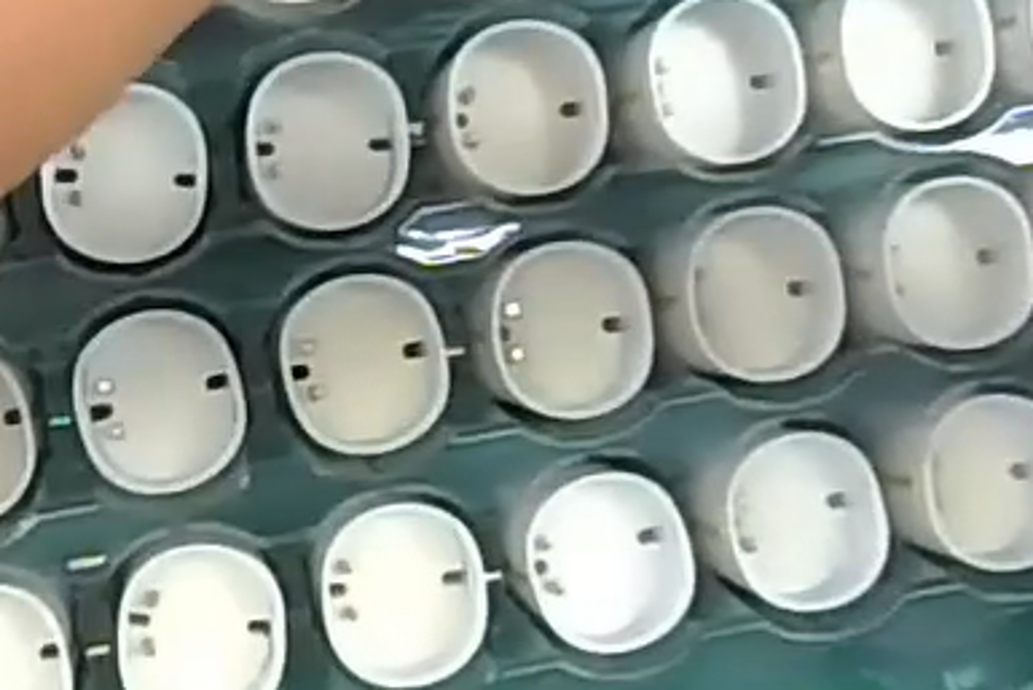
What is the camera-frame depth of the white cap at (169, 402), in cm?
28.4
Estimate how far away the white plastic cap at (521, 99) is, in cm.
29.4
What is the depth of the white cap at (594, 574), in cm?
28.8
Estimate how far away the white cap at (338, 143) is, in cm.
29.2
